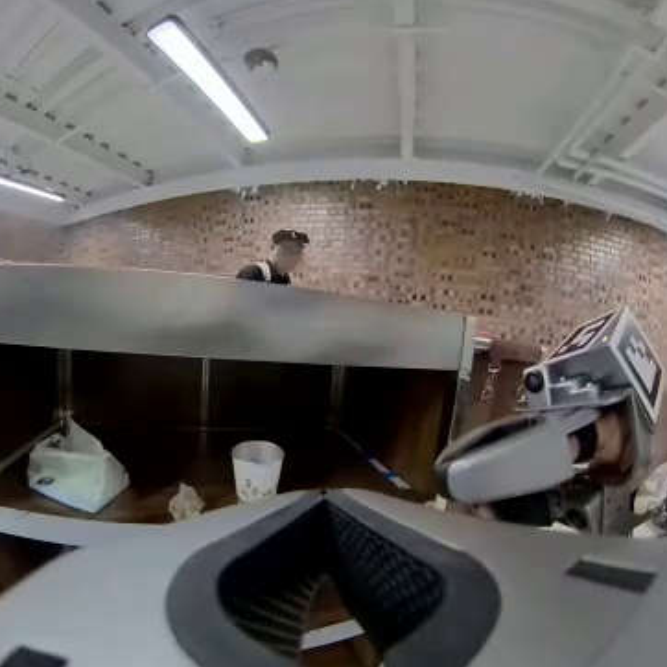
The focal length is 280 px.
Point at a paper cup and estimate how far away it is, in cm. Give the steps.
Position in the image: (257, 468)
Opposite edges: (234, 471), (280, 471)
Span in the image = 280 − 234 = 46 px
Actual span ≈ 6.3 cm
Depth = focal length × actual span ÷ span in the image = 280 × 6.3 ÷ 46 = 38.3 cm
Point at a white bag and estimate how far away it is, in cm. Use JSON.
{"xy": [81, 476], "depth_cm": 30.2}
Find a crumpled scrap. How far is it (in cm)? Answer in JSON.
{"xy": [187, 502], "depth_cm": 34.2}
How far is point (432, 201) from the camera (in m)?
2.08
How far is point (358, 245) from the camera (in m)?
2.25
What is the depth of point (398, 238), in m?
2.17
